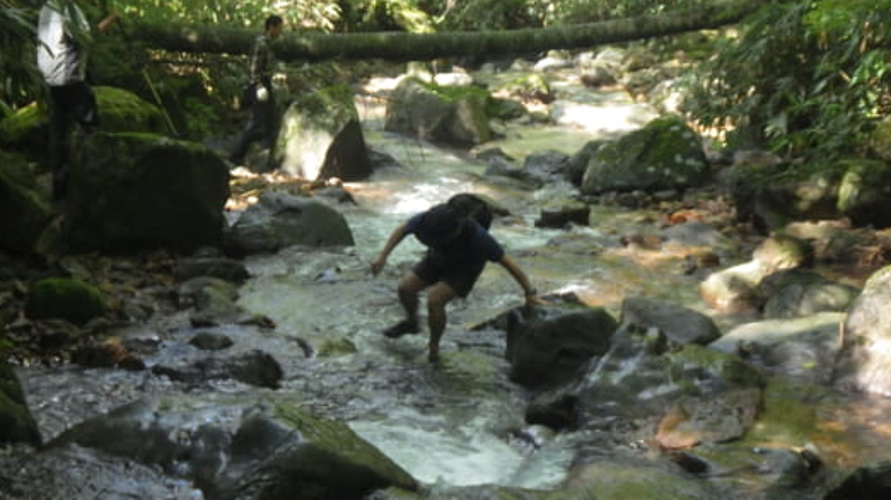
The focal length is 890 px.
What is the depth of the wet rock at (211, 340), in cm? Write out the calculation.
Edges: (189, 339), (233, 343)
Physical span ≈ 29.6 cm
Span in pixels = √((233 - 189)² + (343 - 339)²) = 44 px
Depth = focal length × physical span / span in pixels = 890 × 29.6 / 44 = 598.7 cm
